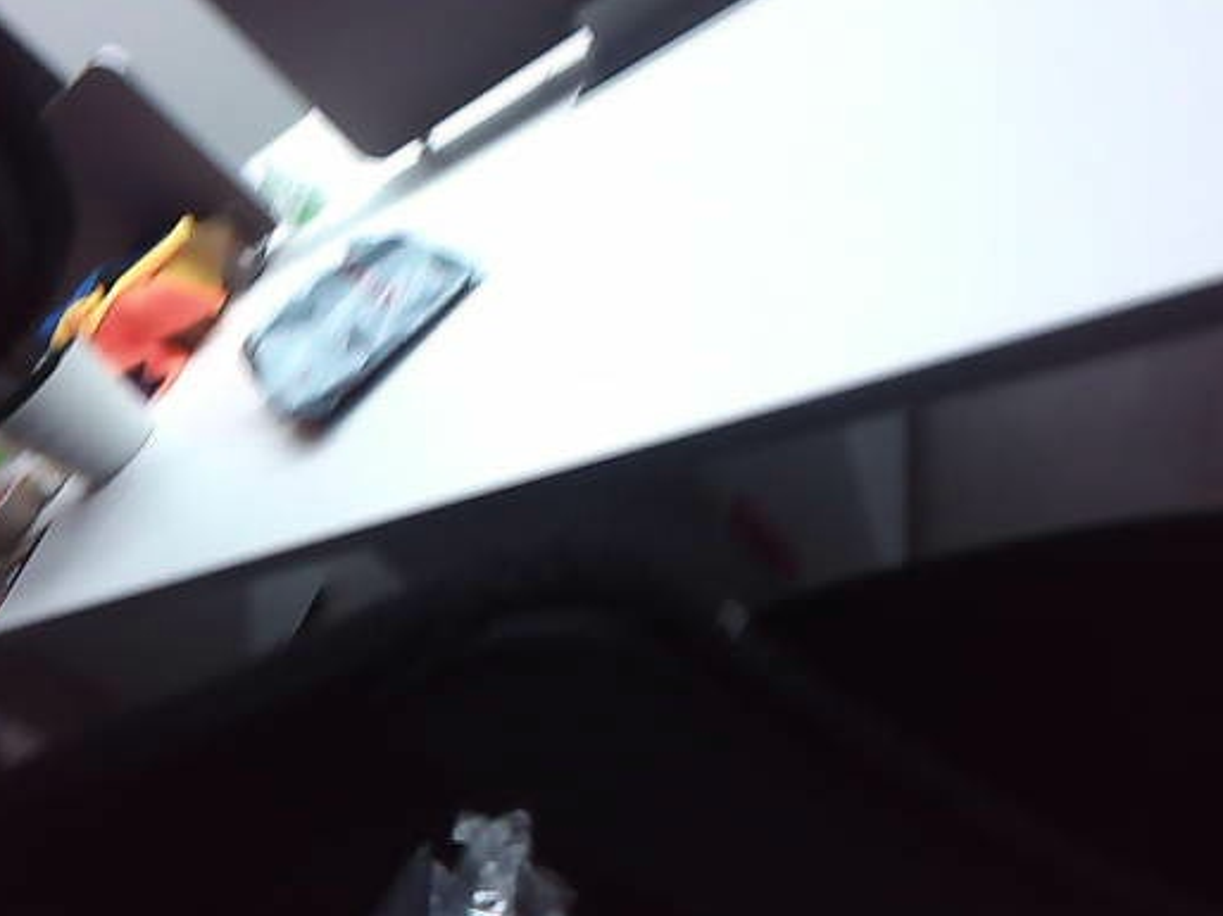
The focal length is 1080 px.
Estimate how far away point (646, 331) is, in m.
0.694
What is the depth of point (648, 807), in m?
0.164
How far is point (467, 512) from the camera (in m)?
0.714
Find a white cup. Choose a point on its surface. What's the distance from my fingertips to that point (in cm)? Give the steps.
Where the fingertips would meet: pixel (452, 865), depth ≈ 9.6 cm
White cup: pixel (77, 412), depth ≈ 139.5 cm
Forward = object depth − fingertip depth = 139.5 − 9.6 = 129.9 cm
Right of the fingertips ≈ -60.3 cm
Down from the fingertips ≈ -7.8 cm
Straight-line distance = √(forward² + right² + down²) = √(129.9² + (-60.3)² + (-7.8)²) = 143.4 cm
